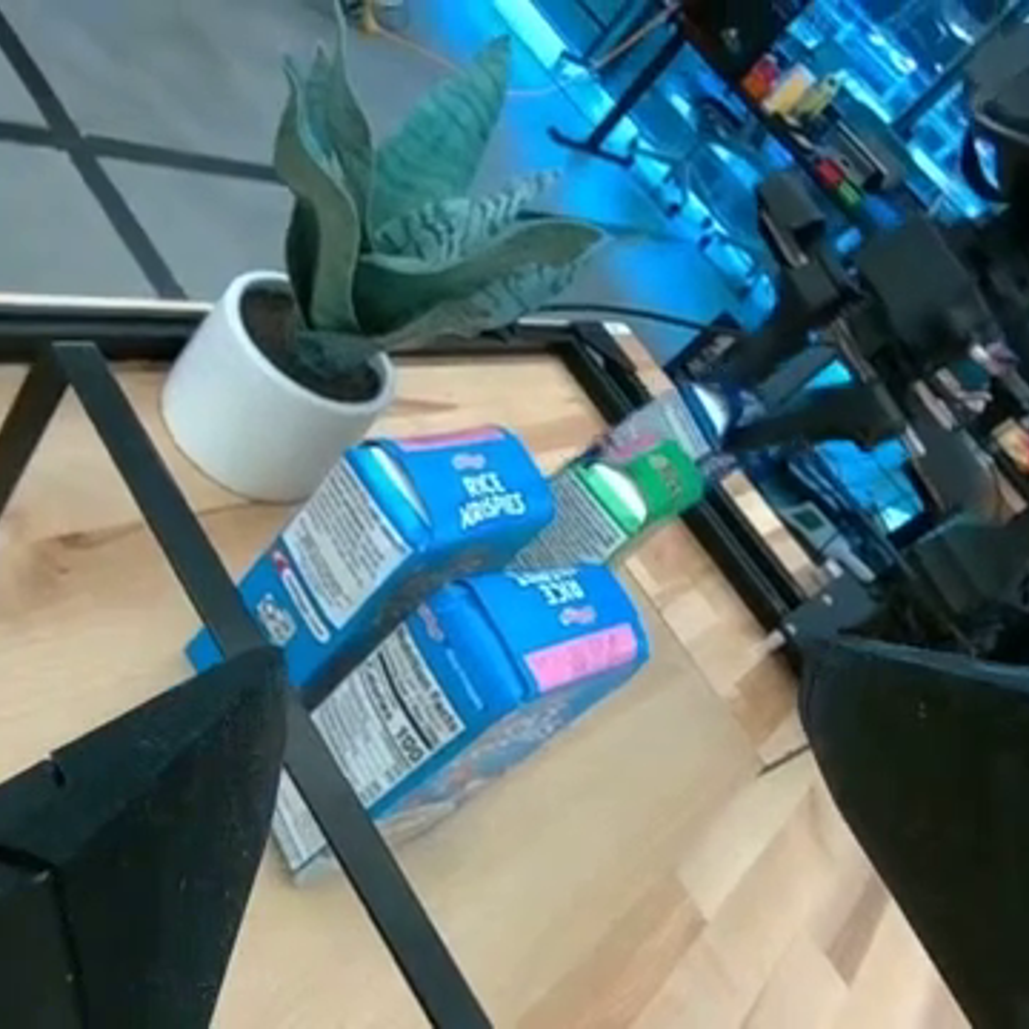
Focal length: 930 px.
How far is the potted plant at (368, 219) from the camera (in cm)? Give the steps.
Real size ≈ 21.1 cm
Edge pixels: (167, 381), (499, 115)
Size in pixels = sqrt((499 - 167)^2 + (381 - 115)^2) = 425 px
Depth = focal length * real size / size in pixels = 930 * 21.1 / 425 = 46.2 cm
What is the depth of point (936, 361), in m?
0.400
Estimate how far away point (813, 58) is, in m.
3.957
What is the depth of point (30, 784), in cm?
7.1
